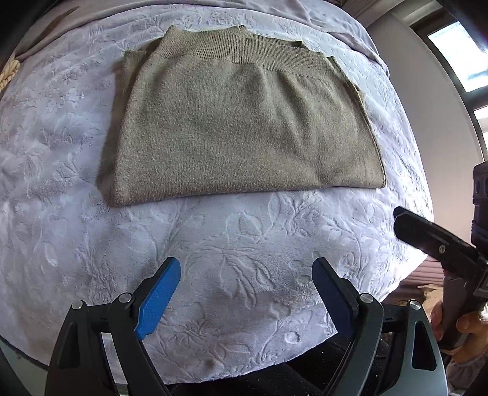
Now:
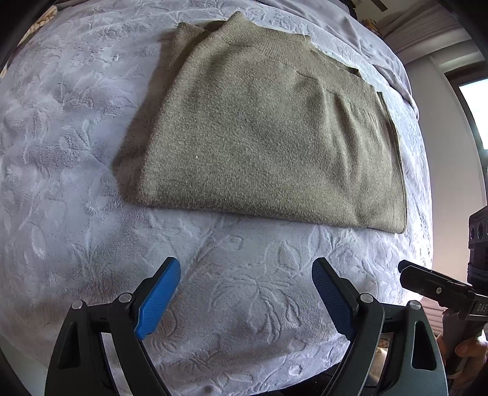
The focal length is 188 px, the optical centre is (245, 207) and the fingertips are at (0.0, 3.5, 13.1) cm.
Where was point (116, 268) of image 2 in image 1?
[110, 258]
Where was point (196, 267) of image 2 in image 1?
[170, 246]
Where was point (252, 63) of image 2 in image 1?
[189, 69]
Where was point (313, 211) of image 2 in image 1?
[263, 179]
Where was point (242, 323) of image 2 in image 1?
[216, 289]
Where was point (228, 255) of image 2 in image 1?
[194, 231]
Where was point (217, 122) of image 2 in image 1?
[165, 128]
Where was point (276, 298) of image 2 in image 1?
[244, 263]
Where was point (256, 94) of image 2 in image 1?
[195, 95]
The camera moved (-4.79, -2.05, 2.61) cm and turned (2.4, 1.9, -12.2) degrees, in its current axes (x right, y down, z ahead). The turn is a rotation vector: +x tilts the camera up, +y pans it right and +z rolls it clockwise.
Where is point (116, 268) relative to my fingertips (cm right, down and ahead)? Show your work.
In image 1: (110, 258)
Lens distortion: too large to triangulate
Estimated depth ≈ 11.6 cm
Right of the camera ≈ -10.1 cm
Down from the camera ≈ 4.7 cm
From the fingertips = (right, down, depth) − fingertips = (-10.1, 4.7, 11.6) − (0.0, 3.5, 13.1) = (-10.1, 1.2, -1.5) cm
Between the fingers? no
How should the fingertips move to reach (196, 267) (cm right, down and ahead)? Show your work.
In image 1: (170, 246)
Lens distortion: too large to triangulate
Estimated depth ≈ 14.2 cm
Right of the camera ≈ -4.0 cm
Down from the camera ≈ 4.8 cm
From the fingertips = (right, down, depth) − fingertips = (-4.0, 4.8, 14.2) − (0.0, 3.5, 13.1) = (-4.0, 1.3, 1.1) cm
Between the fingers? maybe
